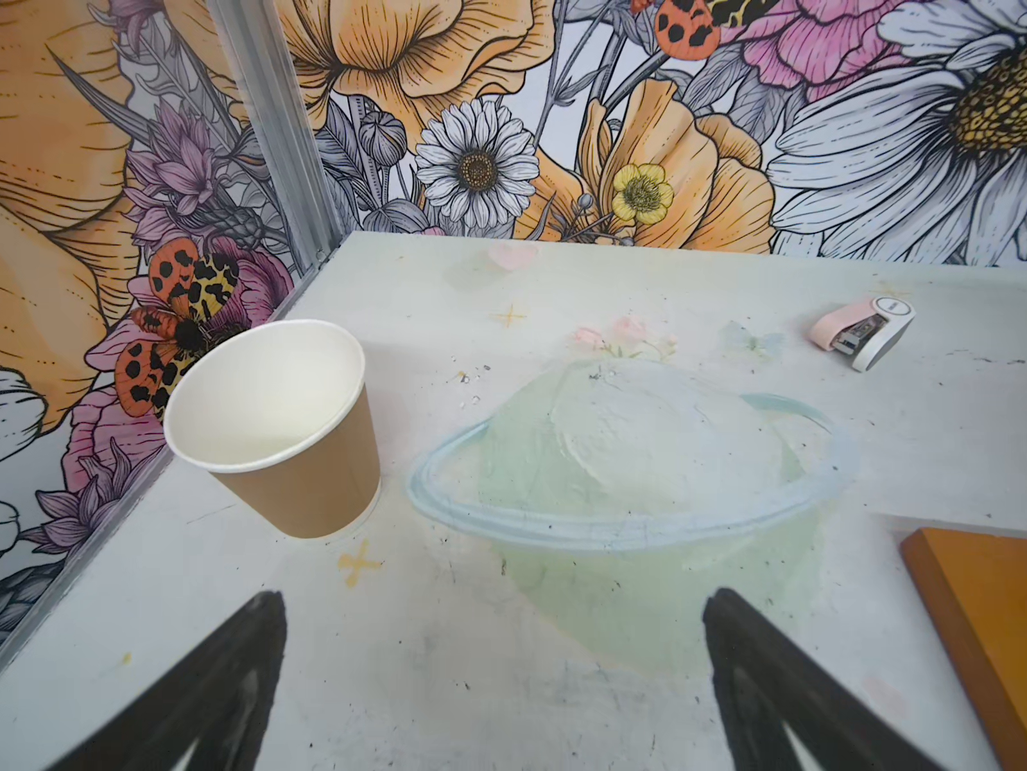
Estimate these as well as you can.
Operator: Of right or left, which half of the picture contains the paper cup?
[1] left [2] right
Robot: 1
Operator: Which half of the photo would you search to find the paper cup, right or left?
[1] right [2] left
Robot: 2
